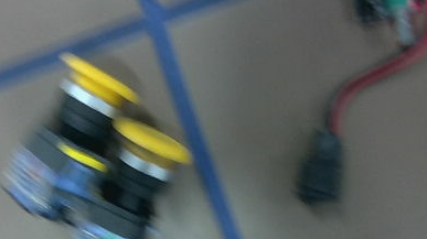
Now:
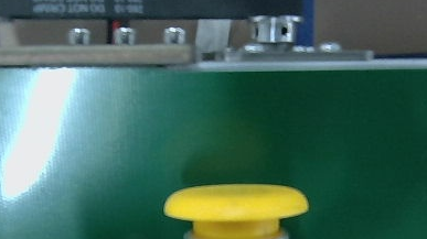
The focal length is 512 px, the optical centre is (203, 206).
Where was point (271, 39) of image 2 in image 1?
out of view
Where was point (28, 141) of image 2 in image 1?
out of view
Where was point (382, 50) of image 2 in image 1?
out of view
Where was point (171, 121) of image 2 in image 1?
out of view
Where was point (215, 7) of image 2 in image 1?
out of view
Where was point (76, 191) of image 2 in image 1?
out of view
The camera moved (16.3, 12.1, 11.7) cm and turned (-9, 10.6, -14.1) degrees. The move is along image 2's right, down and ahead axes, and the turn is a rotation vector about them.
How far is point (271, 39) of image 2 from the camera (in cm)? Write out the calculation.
Same point in image 1: out of view, so can't triangulate
Estimated depth ~ 18.1 cm
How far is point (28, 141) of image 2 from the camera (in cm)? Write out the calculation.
Same point in image 1: out of view, so can't triangulate
Estimated depth ~ 15.6 cm
